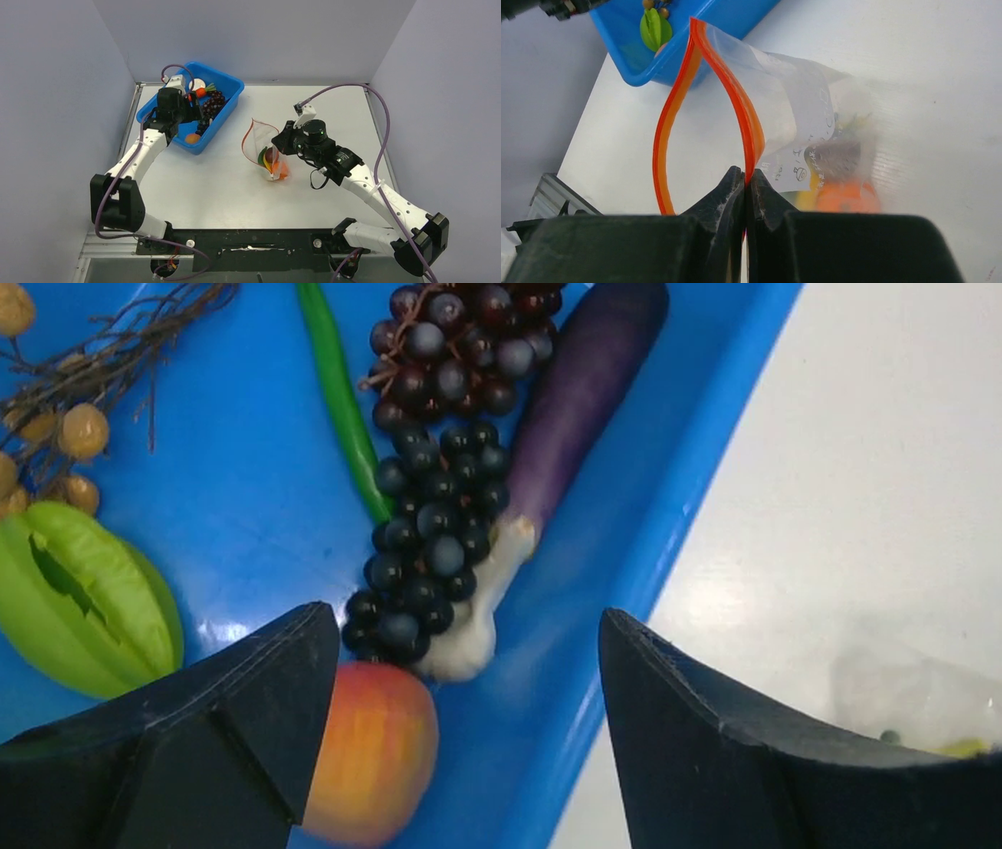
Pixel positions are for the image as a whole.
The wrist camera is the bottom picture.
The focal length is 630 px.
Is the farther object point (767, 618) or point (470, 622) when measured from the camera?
point (767, 618)

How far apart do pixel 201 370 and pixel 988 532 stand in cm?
51.7

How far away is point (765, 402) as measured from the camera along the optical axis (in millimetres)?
408

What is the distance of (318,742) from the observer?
135mm

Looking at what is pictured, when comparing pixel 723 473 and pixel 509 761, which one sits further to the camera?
pixel 723 473

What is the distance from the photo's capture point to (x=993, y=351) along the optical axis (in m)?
0.464

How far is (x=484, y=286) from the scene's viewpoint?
307mm

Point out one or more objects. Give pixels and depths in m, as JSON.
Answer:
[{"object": "peach-coloured fruit", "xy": [372, 756], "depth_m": 0.240}, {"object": "grapes", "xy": [441, 470], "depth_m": 0.297}, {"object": "blue bin", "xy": [226, 506], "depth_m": 0.312}]

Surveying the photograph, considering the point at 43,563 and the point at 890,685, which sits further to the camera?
the point at 890,685

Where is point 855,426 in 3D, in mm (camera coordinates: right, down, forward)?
(240, -95, 424)

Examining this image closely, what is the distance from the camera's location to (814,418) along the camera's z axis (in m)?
0.416

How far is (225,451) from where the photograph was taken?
315mm

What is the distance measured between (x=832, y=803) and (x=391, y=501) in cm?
27.8

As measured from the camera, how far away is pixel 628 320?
332 millimetres

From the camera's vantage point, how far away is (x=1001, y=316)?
0.471 m

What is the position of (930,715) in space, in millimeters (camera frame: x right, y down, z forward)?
(275, 97, 408)

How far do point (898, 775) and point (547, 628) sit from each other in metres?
0.224

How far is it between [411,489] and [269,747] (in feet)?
0.677
